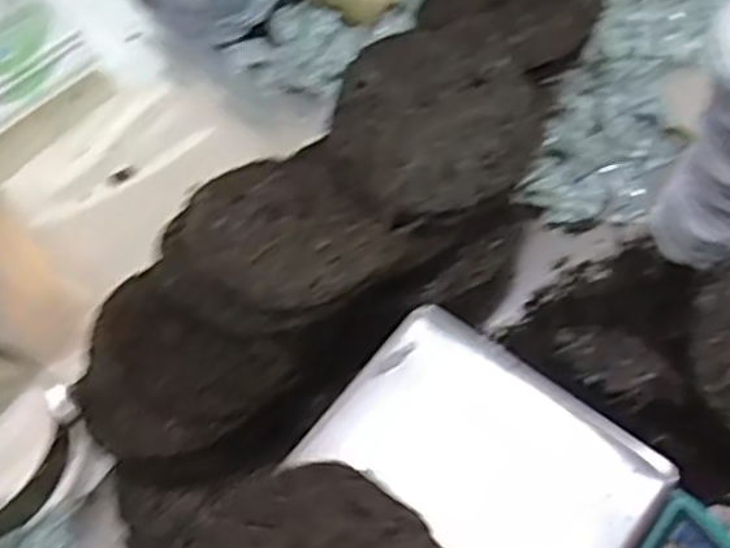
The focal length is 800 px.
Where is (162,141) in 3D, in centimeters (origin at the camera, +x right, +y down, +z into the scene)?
(-22.0, -14.5, 92.6)

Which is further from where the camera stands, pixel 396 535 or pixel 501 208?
pixel 501 208

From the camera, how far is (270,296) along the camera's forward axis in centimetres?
69.6

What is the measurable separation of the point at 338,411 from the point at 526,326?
0.259m

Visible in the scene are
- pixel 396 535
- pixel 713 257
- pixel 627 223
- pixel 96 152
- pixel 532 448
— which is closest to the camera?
pixel 396 535

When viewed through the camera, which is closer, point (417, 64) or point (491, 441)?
point (491, 441)

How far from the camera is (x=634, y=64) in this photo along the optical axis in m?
0.881

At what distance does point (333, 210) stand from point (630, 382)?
0.317 meters

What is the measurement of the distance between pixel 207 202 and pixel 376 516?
395 mm

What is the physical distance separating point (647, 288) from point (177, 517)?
0.486 m

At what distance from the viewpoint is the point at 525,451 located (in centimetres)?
55.6

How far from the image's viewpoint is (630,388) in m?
0.686

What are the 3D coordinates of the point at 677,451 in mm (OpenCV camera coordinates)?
(281, 160, 690)

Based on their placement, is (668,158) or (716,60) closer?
(716,60)

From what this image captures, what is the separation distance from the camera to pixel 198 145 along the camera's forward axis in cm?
92.2

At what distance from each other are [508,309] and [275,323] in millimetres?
243

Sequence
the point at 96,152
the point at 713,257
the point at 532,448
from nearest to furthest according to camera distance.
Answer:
the point at 532,448 < the point at 713,257 < the point at 96,152

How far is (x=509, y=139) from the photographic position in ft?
2.462

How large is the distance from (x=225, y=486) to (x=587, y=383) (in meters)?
0.337

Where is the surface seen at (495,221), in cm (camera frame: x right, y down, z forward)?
(12.5, -5.0, 76.3)

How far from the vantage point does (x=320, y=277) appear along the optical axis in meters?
0.693

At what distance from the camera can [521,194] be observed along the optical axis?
818 mm

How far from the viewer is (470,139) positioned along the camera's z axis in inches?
29.59
